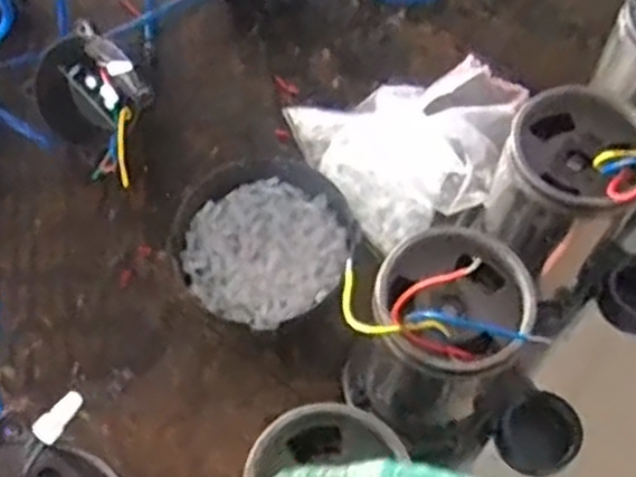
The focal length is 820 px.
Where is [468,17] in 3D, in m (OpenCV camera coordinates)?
(0.141, -0.208, 0.779)

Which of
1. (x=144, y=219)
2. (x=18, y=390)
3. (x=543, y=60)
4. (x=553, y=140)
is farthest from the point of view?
(x=543, y=60)

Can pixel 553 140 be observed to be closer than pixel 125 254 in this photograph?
Yes

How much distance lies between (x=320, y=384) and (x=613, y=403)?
1.019 m

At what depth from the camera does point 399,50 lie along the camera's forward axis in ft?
2.531

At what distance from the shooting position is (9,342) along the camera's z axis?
640mm

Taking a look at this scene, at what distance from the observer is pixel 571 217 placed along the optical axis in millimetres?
508

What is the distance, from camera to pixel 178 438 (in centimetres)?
61.7

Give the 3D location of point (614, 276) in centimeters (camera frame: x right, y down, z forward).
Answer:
(21.9, 2.8, 62.3)

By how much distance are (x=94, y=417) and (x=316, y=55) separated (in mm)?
379

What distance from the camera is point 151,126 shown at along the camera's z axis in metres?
0.726

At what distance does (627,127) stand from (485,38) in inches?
10.82

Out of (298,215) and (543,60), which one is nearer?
(298,215)

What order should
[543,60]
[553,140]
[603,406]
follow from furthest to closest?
1. [603,406]
2. [543,60]
3. [553,140]

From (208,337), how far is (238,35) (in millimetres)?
299

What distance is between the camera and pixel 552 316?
625 mm

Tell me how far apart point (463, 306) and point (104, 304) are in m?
0.312

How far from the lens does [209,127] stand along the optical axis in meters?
0.723

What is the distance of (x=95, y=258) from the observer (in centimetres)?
67.5

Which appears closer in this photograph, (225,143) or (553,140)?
(553,140)

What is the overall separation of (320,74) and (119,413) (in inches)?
13.78

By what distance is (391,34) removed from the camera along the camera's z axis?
2.548ft

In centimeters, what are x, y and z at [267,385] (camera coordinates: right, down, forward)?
(-3.9, 11.2, 62.4)
